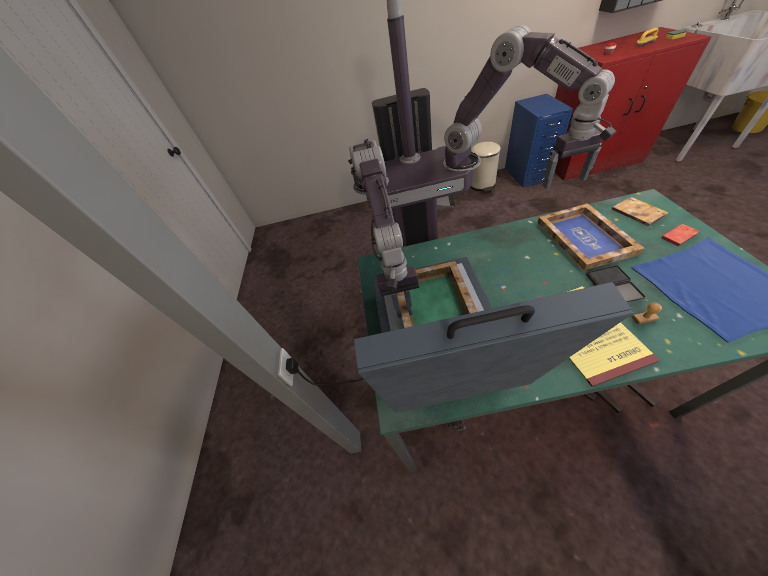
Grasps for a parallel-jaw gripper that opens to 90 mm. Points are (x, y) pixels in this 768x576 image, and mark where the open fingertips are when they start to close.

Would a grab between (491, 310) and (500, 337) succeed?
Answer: Yes

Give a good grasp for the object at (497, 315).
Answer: [[492, 349], [497, 301]]

